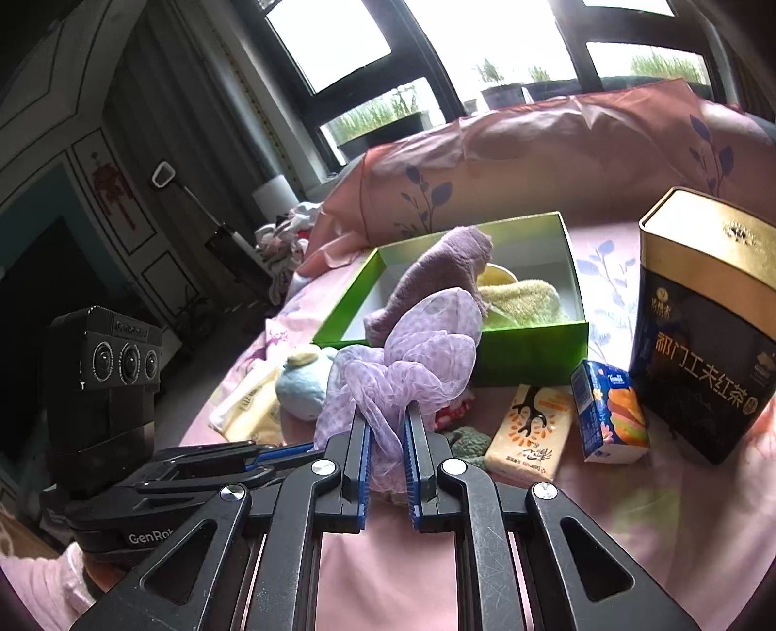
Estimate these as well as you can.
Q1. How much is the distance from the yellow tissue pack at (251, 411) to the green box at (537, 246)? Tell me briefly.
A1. I get 15.7 in.

